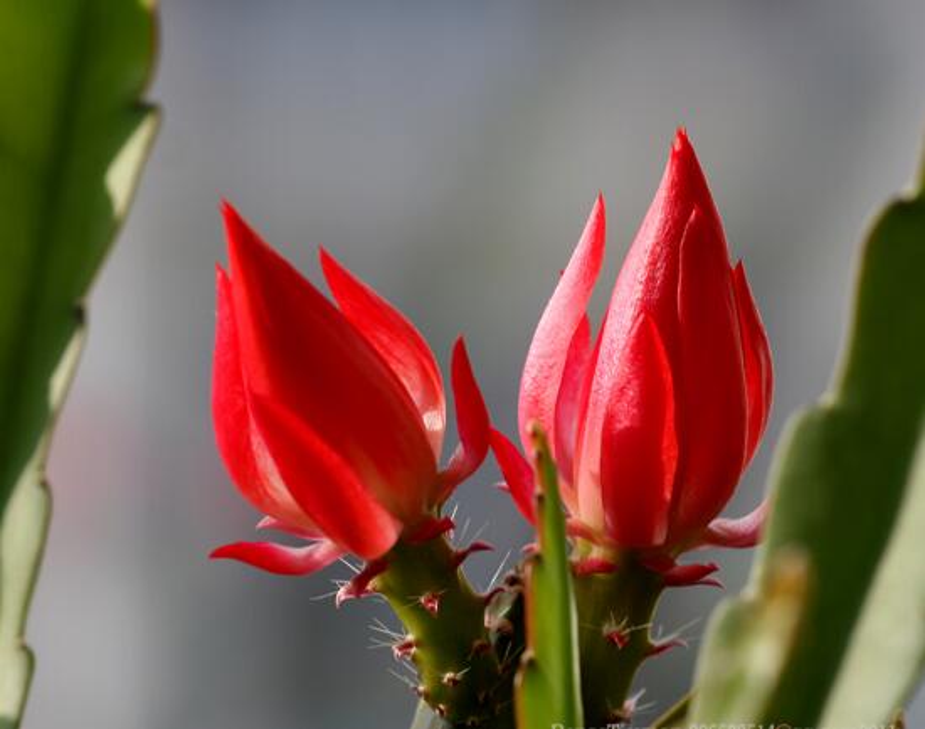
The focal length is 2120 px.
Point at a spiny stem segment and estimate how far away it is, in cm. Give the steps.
Location: (446, 635)
Edges: (404, 541), (486, 728)
Size in the image = √((486 − 404)² + (728 − 541)²) = 204 px
Real size ≈ 2.4 cm
Depth = focal length × real size / size in the image = 2120 × 2.4 / 204 = 24.9 cm
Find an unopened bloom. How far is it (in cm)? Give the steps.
Location: (651, 381)
Edges: (628, 546), (681, 132)
Size in the image = √((681 − 628)² + (546 − 132)²) = 417 px
Real size ≈ 4.6 cm
Depth = focal length × real size / size in the image = 2120 × 4.6 / 417 = 23.4 cm
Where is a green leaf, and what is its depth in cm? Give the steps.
Location: (750, 647)
Edges: (705, 724), (801, 558)
Size in the image = √((801 − 705)² + (724 − 558)²) = 192 px
Real size ≈ 1.7 cm
Depth = focal length × real size / size in the image = 2120 × 1.7 / 192 = 18.8 cm
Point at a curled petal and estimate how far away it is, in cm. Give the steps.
Location: (708, 379)
Edges: (698, 531), (705, 214)
Size in the image = √((705 − 698)² + (531 − 214)²) = 317 px
Real size ≈ 3.4 cm
Depth = focal length × real size / size in the image = 2120 × 3.4 / 317 = 22.7 cm
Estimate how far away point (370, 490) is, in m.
0.23
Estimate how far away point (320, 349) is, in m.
0.23
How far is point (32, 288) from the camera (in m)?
0.23
